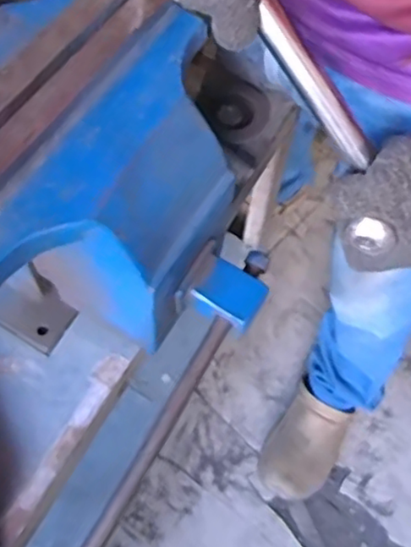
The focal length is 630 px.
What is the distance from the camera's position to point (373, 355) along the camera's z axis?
35.47 inches

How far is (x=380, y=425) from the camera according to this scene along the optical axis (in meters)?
1.095

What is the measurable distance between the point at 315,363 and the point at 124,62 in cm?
69.9

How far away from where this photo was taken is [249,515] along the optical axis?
3.446 feet

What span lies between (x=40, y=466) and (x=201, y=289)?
0.662 feet

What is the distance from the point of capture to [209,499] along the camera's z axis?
1.050 m

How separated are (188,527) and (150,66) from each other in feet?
2.630

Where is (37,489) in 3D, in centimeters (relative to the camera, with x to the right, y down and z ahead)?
(-13.5, 16.9, 54.5)

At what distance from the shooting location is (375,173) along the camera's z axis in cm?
43.5

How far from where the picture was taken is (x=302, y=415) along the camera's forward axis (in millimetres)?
1043

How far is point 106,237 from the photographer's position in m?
0.388

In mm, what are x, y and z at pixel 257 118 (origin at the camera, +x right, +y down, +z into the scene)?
(60, -181, 706)

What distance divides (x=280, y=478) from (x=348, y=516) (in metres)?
0.150

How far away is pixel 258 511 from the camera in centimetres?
105.5

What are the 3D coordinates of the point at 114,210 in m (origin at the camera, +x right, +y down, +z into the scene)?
(-0.056, -0.041, 0.386)

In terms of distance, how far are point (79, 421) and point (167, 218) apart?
0.762 ft

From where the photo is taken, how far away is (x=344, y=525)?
105.8cm
